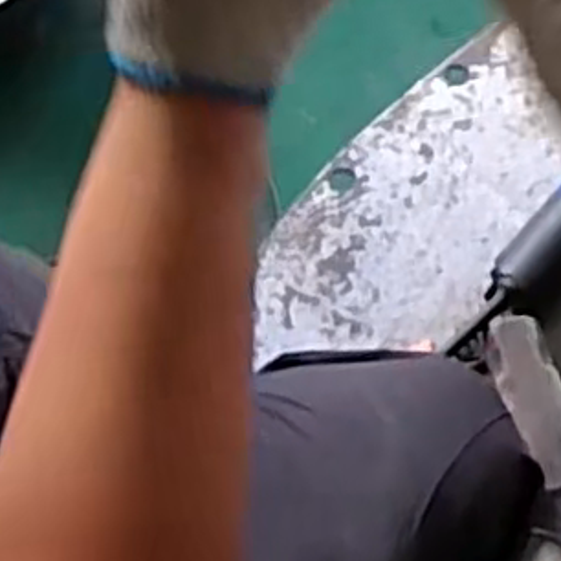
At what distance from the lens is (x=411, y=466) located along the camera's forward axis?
627mm

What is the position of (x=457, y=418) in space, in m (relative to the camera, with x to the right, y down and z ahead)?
(0.102, 0.079, 0.668)

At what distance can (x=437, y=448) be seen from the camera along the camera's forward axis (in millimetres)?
642

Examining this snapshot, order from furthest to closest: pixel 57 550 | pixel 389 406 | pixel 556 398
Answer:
pixel 556 398 > pixel 389 406 > pixel 57 550

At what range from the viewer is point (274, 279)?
0.980 m

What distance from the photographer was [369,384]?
2.296ft

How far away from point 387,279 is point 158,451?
60.8cm

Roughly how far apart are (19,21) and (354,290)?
2.108ft

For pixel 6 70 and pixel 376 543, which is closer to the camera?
pixel 376 543

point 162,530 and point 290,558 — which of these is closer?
point 162,530

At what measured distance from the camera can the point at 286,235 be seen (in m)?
0.991

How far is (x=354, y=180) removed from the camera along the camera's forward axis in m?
1.004

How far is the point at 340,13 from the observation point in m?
1.666

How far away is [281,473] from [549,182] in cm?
47.8

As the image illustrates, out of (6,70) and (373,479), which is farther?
(6,70)

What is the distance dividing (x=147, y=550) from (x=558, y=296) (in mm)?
649

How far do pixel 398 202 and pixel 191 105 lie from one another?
2.100 ft

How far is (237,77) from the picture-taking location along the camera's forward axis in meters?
0.366

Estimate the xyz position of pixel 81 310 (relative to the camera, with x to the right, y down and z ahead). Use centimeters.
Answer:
(-6.8, 1.0, 39.6)

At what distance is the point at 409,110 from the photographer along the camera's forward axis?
1.019 m

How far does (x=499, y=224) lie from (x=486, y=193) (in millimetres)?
31

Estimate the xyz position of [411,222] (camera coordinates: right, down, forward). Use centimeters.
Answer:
(11.3, -5.0, 99.0)

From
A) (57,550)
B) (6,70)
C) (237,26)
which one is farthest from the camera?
(6,70)
